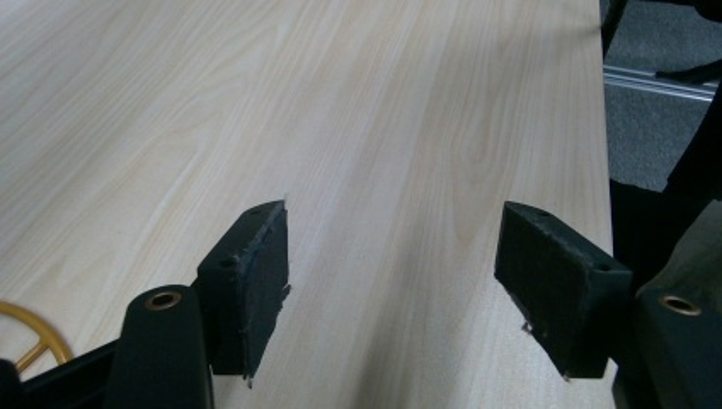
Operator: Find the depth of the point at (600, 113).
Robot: Its depth is about 22.6 cm.
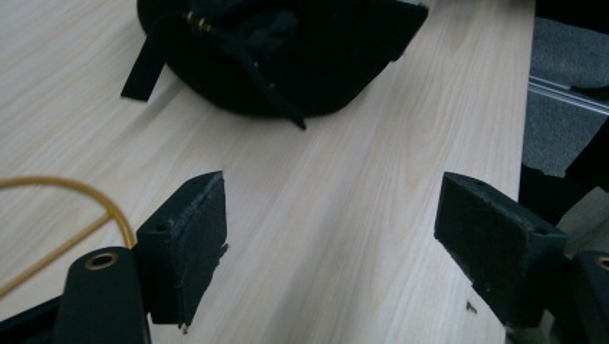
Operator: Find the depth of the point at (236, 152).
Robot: Its depth is about 22.2 cm.
